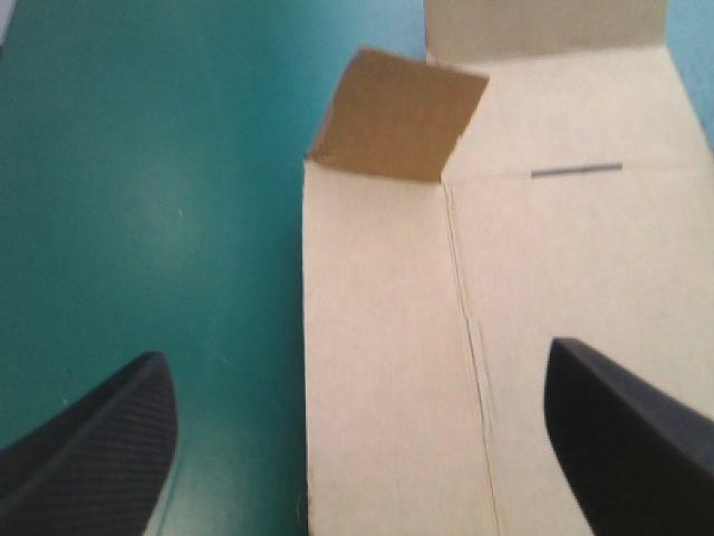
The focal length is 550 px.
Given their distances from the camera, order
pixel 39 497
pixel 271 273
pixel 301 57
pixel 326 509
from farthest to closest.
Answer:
pixel 301 57, pixel 271 273, pixel 326 509, pixel 39 497

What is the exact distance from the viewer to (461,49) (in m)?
0.431

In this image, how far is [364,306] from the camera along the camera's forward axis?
0.337 m

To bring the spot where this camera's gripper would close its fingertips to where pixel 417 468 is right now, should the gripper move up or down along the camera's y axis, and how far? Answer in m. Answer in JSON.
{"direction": "down", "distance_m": 0.092}

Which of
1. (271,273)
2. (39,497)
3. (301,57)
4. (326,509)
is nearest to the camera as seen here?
(39,497)

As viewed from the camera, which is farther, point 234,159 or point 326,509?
point 234,159

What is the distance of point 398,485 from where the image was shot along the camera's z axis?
0.976ft

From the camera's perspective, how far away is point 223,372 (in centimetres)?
33.4

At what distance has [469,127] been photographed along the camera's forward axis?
1.303ft

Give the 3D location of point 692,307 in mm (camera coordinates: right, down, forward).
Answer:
(199, 39, 328)

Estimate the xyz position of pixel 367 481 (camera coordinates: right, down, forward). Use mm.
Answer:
(8, 130, 298)

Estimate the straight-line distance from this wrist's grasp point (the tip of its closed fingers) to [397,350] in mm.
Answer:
212

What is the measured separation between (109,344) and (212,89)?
20.7 cm

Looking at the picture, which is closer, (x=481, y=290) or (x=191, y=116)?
(x=481, y=290)

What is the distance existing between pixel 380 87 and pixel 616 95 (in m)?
0.192

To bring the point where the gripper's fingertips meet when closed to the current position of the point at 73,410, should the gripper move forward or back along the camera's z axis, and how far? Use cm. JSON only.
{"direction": "back", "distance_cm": 2.7}

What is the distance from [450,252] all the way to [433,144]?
0.231 feet

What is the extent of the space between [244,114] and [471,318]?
0.227 m

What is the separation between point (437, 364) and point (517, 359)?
0.046 metres

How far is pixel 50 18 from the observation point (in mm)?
486

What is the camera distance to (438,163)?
368 mm

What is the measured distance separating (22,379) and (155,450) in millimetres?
290

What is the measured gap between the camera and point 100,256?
0.375 meters

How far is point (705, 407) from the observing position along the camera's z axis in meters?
0.304

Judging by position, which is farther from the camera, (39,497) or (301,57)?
(301,57)

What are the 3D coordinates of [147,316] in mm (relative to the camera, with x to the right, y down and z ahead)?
(-130, 48, 354)

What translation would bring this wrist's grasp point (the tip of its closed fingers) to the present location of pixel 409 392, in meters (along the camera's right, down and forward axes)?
(0.031, 0.056, 0.197)
